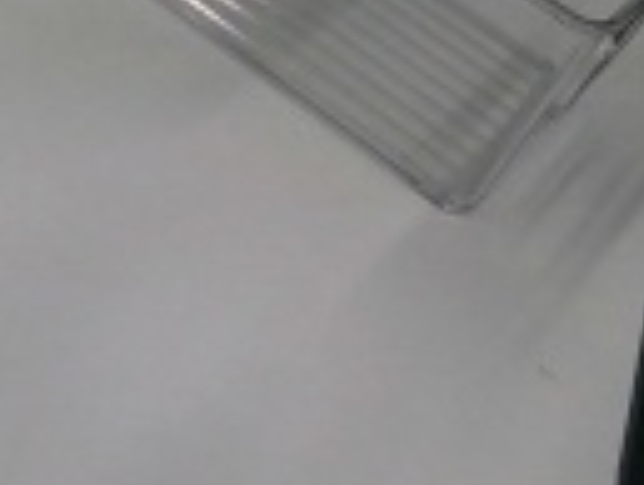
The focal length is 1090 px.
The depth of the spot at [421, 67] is 37.8 centimetres.
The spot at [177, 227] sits 29.7 centimetres from the camera.
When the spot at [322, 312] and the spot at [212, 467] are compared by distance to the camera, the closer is the spot at [212, 467].
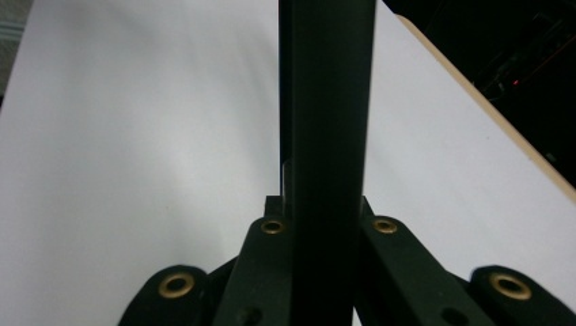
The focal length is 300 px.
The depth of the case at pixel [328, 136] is 4.8 centimetres.
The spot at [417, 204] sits 23.7 centimetres from the camera.
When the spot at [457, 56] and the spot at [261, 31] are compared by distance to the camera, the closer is the spot at [261, 31].
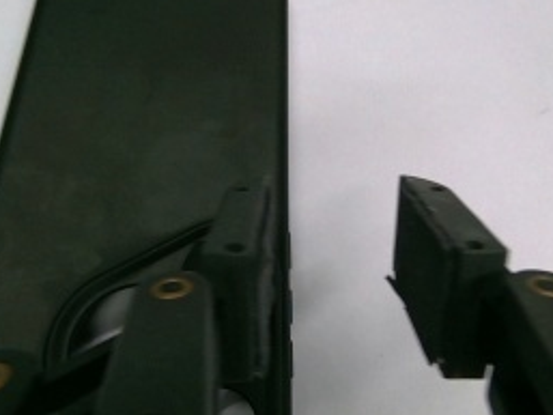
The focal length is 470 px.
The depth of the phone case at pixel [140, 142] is 13.2 centimetres.
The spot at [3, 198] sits 12.1 centimetres from the camera.
